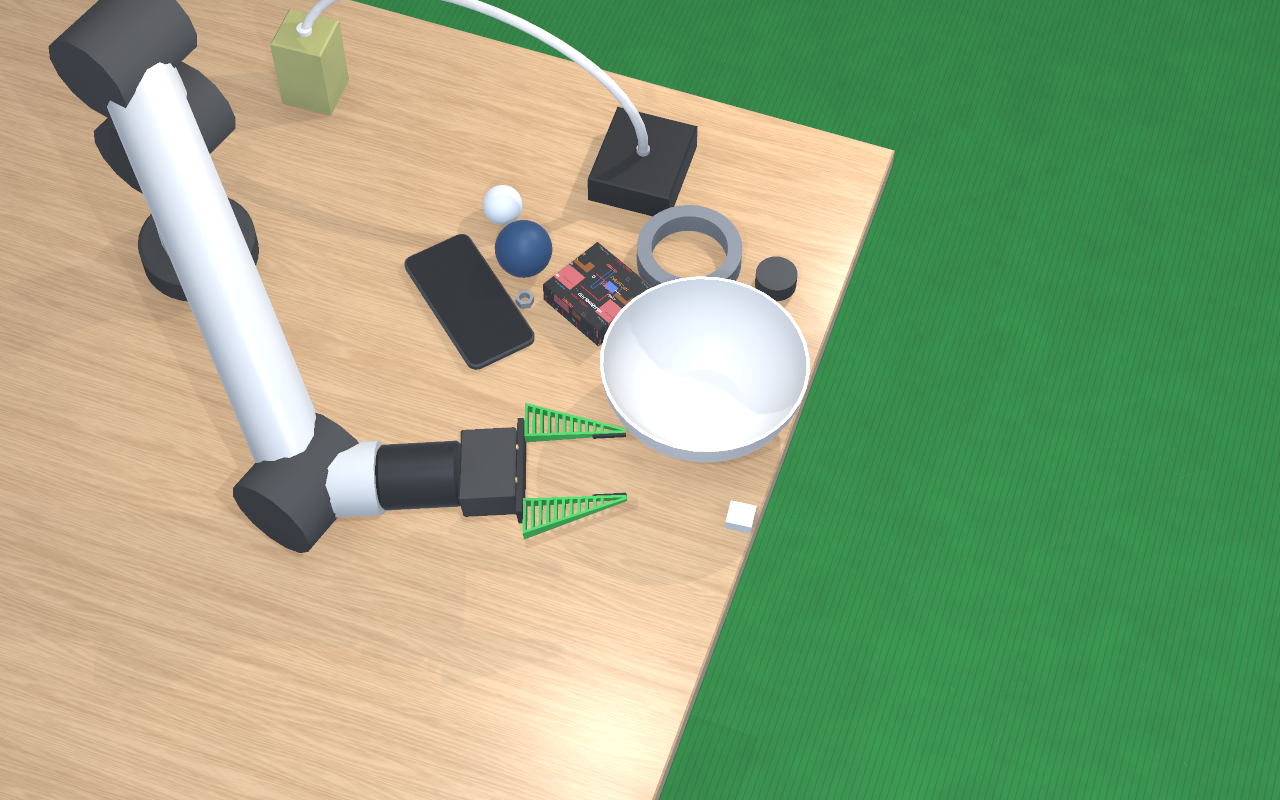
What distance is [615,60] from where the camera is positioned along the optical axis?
3392mm

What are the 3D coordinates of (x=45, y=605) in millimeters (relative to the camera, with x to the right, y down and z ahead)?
(-533, 184, 1859)

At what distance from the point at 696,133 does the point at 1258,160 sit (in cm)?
149.7

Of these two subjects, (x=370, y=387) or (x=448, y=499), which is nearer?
(x=448, y=499)

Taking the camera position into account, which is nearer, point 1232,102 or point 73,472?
point 73,472

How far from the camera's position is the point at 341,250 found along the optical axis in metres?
2.072

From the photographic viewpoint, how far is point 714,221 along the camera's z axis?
2.066 m

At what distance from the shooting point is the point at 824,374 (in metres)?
3.069

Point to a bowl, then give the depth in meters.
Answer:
(704, 368), 1.996 meters

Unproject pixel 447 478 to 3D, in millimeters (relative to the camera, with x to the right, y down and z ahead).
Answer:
(-170, 69, 1830)

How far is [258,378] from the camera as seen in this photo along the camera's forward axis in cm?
182.4

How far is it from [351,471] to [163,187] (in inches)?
11.68

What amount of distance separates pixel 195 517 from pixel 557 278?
41.5cm

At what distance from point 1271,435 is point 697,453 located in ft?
4.735

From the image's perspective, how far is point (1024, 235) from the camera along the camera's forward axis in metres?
3.209

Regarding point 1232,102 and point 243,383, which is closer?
point 243,383

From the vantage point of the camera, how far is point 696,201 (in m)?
2.109

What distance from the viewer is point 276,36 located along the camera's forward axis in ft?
6.879
